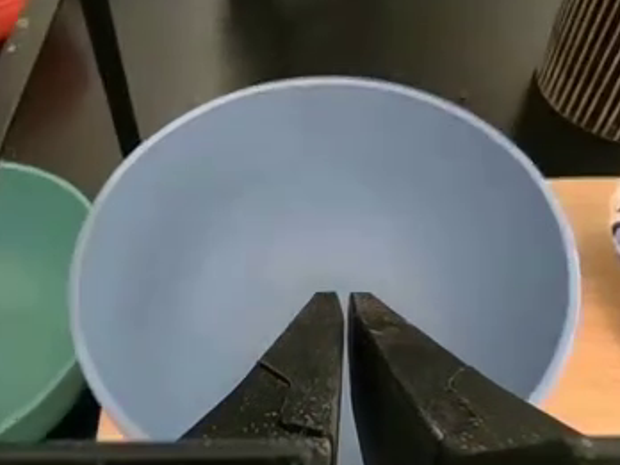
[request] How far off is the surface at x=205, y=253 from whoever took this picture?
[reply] 222 mm
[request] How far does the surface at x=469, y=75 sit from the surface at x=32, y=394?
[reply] 371 mm
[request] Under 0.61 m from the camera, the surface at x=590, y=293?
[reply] Yep
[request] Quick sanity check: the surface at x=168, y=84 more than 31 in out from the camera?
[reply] Nope
